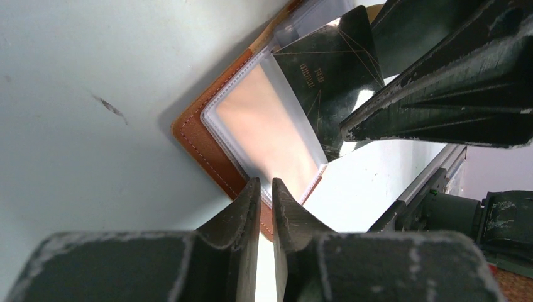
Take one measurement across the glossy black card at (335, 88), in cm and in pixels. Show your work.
Real span: about 5.0 cm
Edge pixels: (302, 106), (379, 66)
Span in pixels = sqrt((379 - 302)^2 + (106 - 66)^2) = 87 px
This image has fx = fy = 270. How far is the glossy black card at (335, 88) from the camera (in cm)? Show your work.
Depth = focal length * real span / span in pixels = 270 * 5.0 / 87 = 15.5 cm
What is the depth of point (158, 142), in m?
0.12
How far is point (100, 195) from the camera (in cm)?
10.2
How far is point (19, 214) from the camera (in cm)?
8.6
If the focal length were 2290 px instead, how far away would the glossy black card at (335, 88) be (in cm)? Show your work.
Depth = focal length * real span / span in pixels = 2290 * 5.0 / 87 = 131.6 cm
